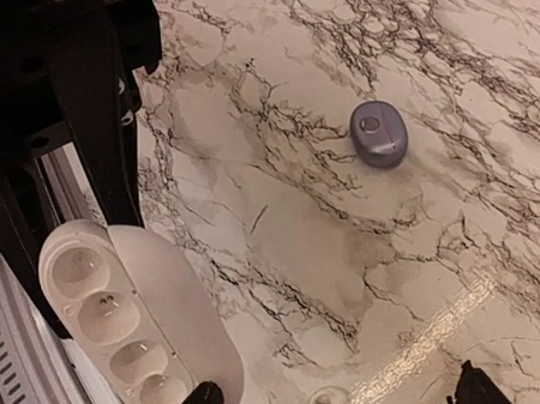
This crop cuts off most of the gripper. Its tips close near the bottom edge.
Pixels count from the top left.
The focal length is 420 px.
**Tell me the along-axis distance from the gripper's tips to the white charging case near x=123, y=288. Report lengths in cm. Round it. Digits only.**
1

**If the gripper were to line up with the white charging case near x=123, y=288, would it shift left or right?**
left

